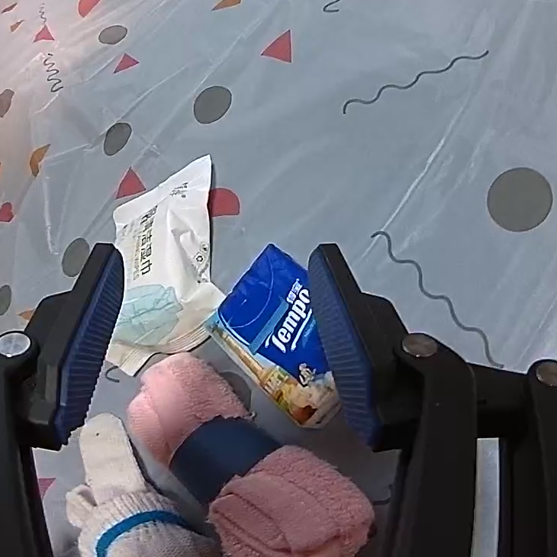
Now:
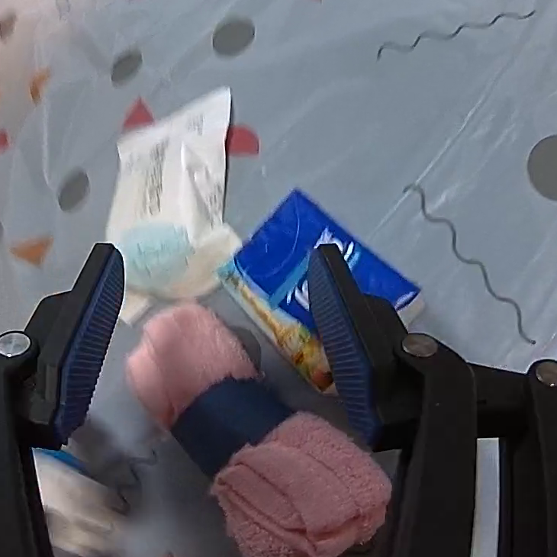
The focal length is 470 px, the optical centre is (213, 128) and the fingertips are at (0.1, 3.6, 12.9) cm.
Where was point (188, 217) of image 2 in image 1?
[176, 277]
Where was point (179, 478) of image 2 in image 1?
[178, 509]
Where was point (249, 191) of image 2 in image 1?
[231, 249]
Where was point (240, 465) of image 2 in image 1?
[230, 494]
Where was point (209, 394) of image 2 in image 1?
[201, 432]
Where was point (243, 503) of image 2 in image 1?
[235, 528]
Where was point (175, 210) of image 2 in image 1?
[163, 271]
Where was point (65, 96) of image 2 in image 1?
[61, 168]
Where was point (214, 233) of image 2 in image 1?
[200, 290]
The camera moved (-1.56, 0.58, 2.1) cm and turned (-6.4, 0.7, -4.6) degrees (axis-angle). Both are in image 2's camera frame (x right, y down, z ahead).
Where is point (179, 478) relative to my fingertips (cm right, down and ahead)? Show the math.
In image 1: (178, 509)
Lens distortion: too large to triangulate
Depth by eye ≈ 17.5 cm
Right of the camera ≈ -1.6 cm
Down from the camera ≈ 16.3 cm
Offset = (right, down, depth) - fingertips = (-1.6, 16.3, 17.5) - (0.1, 3.6, 12.9) = (-1.7, 12.7, 4.6) cm
Between the fingers? no
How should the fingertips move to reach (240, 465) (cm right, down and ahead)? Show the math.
In image 1: (230, 494)
Lens distortion: too large to triangulate
Depth by eye ≈ 13.5 cm
Right of the camera ≈ 1.0 cm
Down from the camera ≈ 11.9 cm
Offset = (right, down, depth) - fingertips = (1.0, 11.9, 13.5) - (0.1, 3.6, 12.9) = (0.9, 8.3, 0.6) cm
Between the fingers? no
